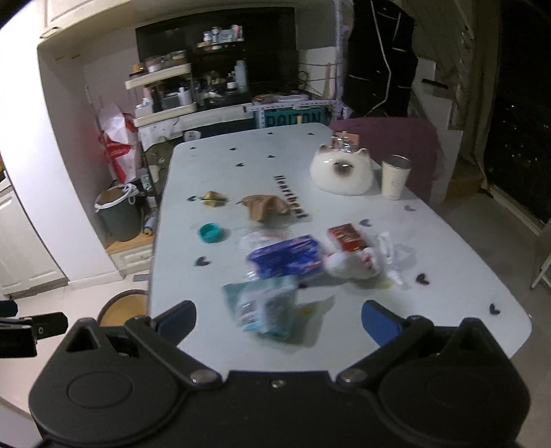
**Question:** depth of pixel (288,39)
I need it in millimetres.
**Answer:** 1235 mm.

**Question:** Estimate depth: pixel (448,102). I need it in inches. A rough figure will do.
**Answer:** 51 in.

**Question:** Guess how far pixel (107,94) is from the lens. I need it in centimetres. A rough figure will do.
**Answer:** 115 cm.

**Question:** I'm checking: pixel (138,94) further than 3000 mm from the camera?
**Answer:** No.

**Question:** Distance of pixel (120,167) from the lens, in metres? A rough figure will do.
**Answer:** 1.24 m.

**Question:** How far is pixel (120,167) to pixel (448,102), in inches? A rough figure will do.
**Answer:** 85 in.

